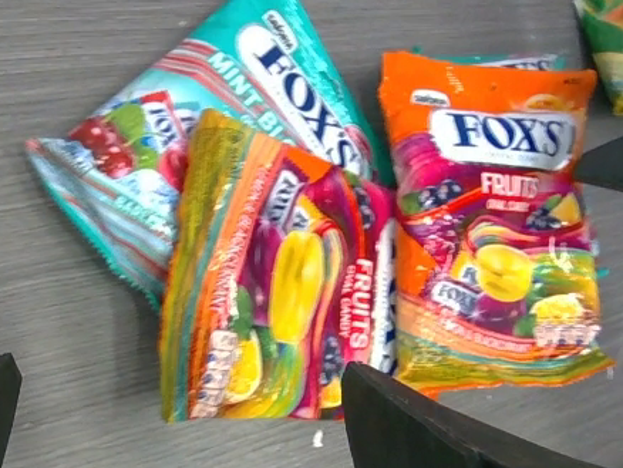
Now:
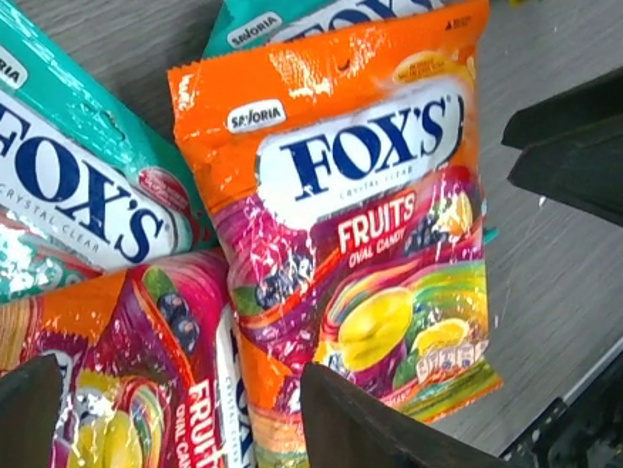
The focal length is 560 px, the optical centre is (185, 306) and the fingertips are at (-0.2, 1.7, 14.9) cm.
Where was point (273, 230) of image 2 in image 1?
[437, 157]
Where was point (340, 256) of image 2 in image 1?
[482, 194]
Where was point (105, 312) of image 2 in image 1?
[320, 171]
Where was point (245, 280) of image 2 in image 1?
[412, 187]
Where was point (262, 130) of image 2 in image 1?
[434, 106]
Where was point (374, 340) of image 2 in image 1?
[502, 281]
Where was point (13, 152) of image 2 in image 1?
[284, 75]
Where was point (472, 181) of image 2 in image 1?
[579, 193]
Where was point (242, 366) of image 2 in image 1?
[397, 266]
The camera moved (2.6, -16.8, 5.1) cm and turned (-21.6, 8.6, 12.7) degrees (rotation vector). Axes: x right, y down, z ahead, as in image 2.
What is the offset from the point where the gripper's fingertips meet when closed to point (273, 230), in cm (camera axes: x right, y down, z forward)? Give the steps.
Same point in image 1: (437, 157)
Lens distortion: small
Without the rotation = (437, 157) rotated by (21.6, -8.6, -12.7) degrees = (314, -146)
Parallax in y = -146 - 230 = -376 px
Pixels from centre = -146 - 306 = -452 px
Depth = (focal length * move down - pixels from centre * move ahead) / parallax = (560 * (-16.8) - (-452) * 5.1) / (-376) = (-9408 - (-2305.2)) / (-376) = -7102.8 / (-376) = 18.9 cm
Right of the camera = (x - centre x) * depth / focal length = (273 - 185) * 18.9 / 560 = 3.0 cm
Down from the camera = (y - centre y) * depth / focal length = (230 - 306) * 18.9 / 560 = -2.6 cm
From the fingertips = (right, down, depth) - fingertips = (3.0, -2.6, 18.9) - (-0.2, 1.7, 14.9) = (3.2, -4.3, 4.0) cm
Between the fingers? no
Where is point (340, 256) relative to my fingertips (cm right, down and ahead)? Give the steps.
Same point in image 1: (482, 194)
Lens distortion: small
Without the rotation = (482, 194) rotated by (21.6, -8.6, -12.7) degrees = (365, -103)
Parallax in y = -103 - 256 = -359 px
Pixels from centre = -103 - 306 = -409 px
Depth = (focal length * move down - pixels from centre * move ahead) / parallax = (560 * (-16.8) - (-409) * 5.1) / (-359) = (-9408 - (-2085.9)) / (-359) = -7322.1 / (-359) = 20.4 cm
Right of the camera = (x - centre x) * depth / focal length = (340 - 185) * 20.4 / 560 = 5.6 cm
Down from the camera = (y - centre y) * depth / focal length = (256 - 306) * 20.4 / 560 = -1.8 cm
From the fingertips = (right, down, depth) - fingertips = (5.6, -1.8, 20.4) - (-0.2, 1.7, 14.9) = (5.8, -3.5, 5.5) cm
Between the fingers? no
